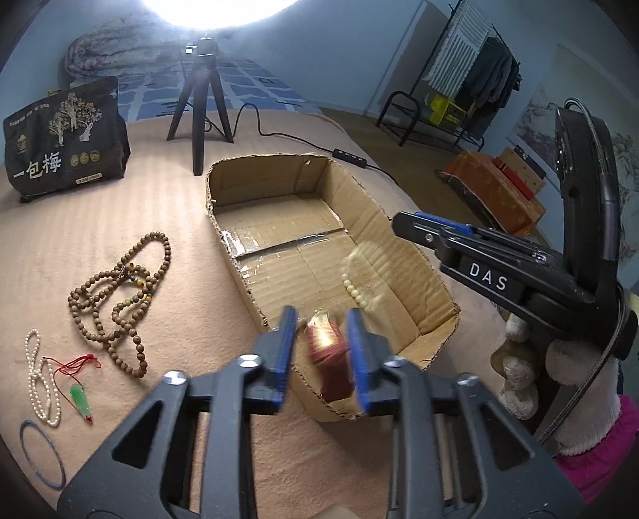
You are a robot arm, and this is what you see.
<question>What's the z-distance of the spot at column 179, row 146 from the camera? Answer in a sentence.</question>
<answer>The range from the camera to the spot at column 179, row 146 is 13 inches.</answer>
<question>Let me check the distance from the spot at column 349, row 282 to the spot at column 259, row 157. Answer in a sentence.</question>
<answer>As the crow flies, the spot at column 349, row 282 to the spot at column 259, row 157 is 7 inches.</answer>
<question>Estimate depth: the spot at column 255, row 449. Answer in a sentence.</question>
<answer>From the look of it, the spot at column 255, row 449 is 5 inches from the camera.</answer>
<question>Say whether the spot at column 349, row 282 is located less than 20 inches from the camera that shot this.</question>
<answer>yes</answer>
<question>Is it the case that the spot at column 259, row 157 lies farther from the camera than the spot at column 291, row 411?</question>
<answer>yes</answer>
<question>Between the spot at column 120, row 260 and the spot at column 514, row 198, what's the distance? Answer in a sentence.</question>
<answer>In the real scene, the spot at column 120, row 260 and the spot at column 514, row 198 are separated by 67 inches, point to point.</answer>
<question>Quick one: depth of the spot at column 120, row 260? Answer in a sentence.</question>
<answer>From the viewpoint of this photo, the spot at column 120, row 260 is 8 inches away.</answer>
